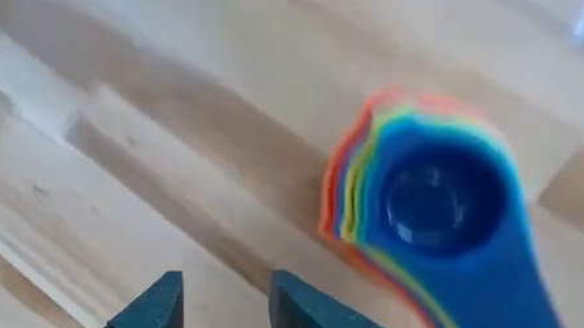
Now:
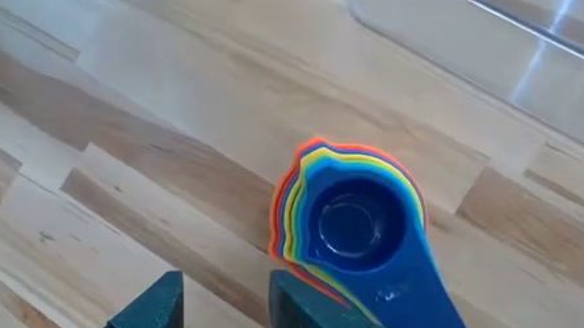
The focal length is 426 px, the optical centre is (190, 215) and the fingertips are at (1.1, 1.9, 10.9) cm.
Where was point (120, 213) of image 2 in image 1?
[131, 169]
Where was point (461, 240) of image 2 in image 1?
[546, 232]
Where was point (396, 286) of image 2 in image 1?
[480, 279]
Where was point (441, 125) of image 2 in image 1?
[530, 90]
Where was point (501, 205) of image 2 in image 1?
out of view
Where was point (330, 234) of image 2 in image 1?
[400, 212]
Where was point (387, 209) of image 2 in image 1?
[480, 186]
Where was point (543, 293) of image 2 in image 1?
out of view
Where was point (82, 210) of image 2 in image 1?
[86, 163]
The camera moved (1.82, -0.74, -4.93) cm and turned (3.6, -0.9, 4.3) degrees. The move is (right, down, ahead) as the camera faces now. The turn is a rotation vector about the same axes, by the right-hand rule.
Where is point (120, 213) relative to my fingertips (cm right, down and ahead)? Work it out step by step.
In image 1: (131, 169)
Lens distortion: small
With the camera's turn undone = (131, 169) rotated by (-3.6, 0.9, -4.3) degrees = (136, 200)
Shift in x = 136 - 120 = 16 px
Pixels from centre = 136 - 190 = -54 px
Depth = (focal length × move right - pixels from centre × move ahead) / shift = (426 × 1.82 - (-54) × (-4.93)) / 16 = (775.32 - 266.22) / 16 = 509.1 / 16 = 31.8 cm
Right of the camera = (x - centre x) × depth / focal length = (120 - 190) × 31.8 / 426 = -5.2 cm
Down from the camera = (y - centre y) × depth / focal length = (213 - 215) × 31.8 / 426 = -0.1 cm
From the fingertips = (right, down, depth) - fingertips = (-5.2, -0.1, 31.8) - (1.1, 1.9, 10.9) = (-6.3, -2.0, 20.9) cm
Between the fingers? no
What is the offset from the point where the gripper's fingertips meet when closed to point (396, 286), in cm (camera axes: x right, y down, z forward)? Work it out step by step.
In image 1: (480, 279)
Lens distortion: small
With the camera's turn undone = (480, 279) rotated by (-3.6, 0.9, -4.3) degrees = (498, 285)
Shift in x = 498 - 396 = 102 px
Pixels from centre = 498 - 190 = 308 px
Depth = (focal length × move right - pixels from centre × move ahead) / shift = (426 × 1.82 - 308 × (-4.93)) / 102 = (775.32 - (-1518.44)) / 102 = 2293.76 / 102 = 22.5 cm
Right of the camera = (x - centre x) × depth / focal length = (396 - 190) × 22.5 / 426 = 10.9 cm
Down from the camera = (y - centre y) × depth / focal length = (286 - 215) × 22.5 / 426 = 3.8 cm
From the fingertips = (right, down, depth) - fingertips = (10.9, 3.8, 22.5) - (1.1, 1.9, 10.9) = (9.8, 1.9, 11.6) cm
Between the fingers? no
